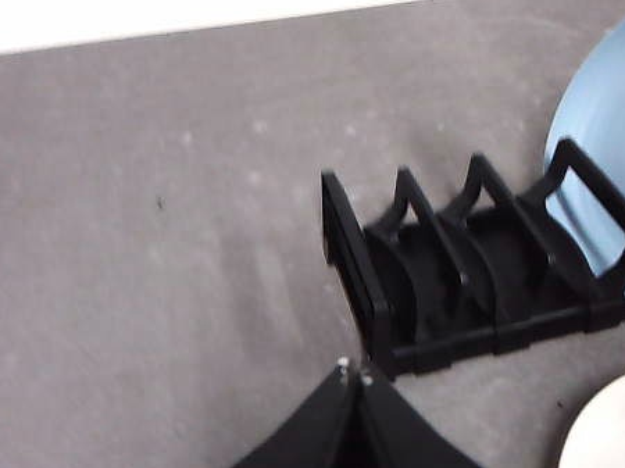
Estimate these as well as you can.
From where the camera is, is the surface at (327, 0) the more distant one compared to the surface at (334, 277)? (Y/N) Y
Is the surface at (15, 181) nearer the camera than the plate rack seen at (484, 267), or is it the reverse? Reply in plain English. The plate rack seen at (484, 267), by the look of it.
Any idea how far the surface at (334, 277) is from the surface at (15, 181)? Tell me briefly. Just about 28.5 centimeters.
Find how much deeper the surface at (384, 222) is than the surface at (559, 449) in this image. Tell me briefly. 9.9 centimeters behind.
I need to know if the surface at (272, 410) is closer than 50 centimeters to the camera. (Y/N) Y
